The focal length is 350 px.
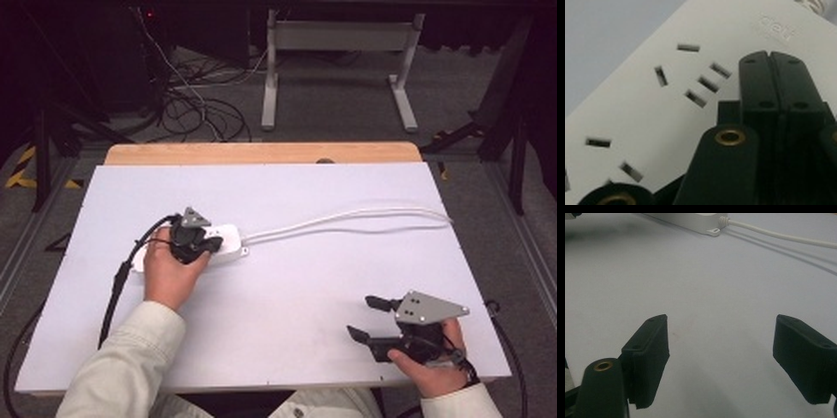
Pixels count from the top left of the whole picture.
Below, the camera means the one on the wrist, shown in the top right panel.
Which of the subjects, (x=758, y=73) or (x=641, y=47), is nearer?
(x=758, y=73)

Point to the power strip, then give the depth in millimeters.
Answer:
[646,108], 112 millimeters

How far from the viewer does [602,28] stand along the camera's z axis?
168mm

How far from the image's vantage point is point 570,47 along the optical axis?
164 millimetres

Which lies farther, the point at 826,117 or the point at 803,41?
the point at 803,41

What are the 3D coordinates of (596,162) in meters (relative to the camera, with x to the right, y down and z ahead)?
(-0.030, 0.017, 0.106)

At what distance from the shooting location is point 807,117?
79 millimetres

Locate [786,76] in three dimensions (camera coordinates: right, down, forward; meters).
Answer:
(0.023, -0.007, 0.092)

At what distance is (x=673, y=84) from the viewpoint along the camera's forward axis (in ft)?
0.376

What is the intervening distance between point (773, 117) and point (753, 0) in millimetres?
62

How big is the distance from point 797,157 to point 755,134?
0.046 feet

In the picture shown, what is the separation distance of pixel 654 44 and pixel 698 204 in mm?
74

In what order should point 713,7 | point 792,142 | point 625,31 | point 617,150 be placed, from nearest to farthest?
point 792,142 → point 617,150 → point 713,7 → point 625,31

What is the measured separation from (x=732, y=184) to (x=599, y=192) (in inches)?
0.99

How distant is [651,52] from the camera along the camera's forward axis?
120 millimetres

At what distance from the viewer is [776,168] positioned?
0.084m

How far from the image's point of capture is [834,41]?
0.119 metres

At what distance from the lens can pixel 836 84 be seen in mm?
112
